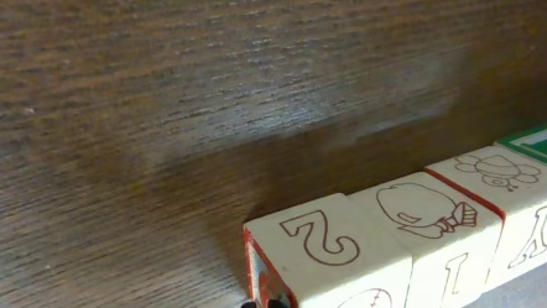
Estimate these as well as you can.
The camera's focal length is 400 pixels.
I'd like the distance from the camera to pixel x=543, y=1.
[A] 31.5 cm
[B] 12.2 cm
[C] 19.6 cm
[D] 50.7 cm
B
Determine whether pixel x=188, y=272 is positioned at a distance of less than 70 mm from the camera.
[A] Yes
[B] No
B
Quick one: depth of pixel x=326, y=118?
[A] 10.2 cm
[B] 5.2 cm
A
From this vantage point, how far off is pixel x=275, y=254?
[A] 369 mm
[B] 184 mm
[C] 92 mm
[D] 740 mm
C
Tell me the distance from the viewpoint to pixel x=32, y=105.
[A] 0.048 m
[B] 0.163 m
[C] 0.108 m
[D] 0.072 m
D
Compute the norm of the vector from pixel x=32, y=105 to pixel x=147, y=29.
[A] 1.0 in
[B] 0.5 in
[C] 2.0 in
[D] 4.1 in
A
